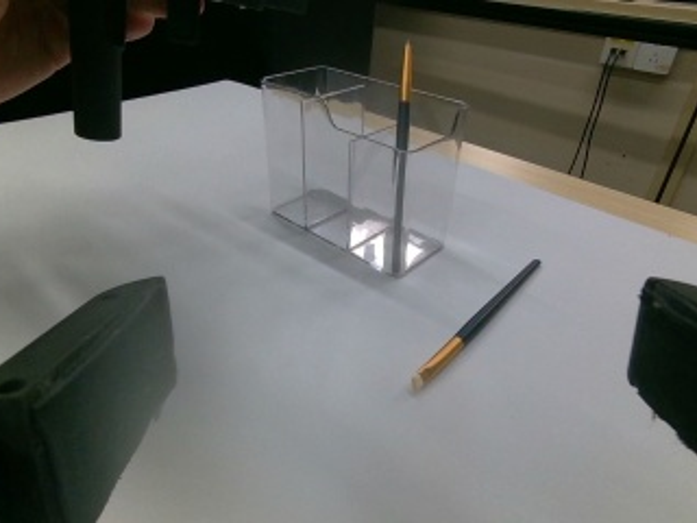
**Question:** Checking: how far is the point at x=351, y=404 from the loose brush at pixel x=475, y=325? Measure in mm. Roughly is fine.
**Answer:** 85

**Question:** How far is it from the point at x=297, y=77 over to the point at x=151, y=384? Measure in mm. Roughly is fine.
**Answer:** 300

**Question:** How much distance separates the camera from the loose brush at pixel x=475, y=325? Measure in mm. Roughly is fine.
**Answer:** 260

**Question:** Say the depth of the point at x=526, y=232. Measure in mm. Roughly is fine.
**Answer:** 356

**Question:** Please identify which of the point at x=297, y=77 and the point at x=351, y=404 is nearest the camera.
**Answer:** point at x=351, y=404

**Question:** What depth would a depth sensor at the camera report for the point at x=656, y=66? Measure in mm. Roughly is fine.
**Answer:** 1195

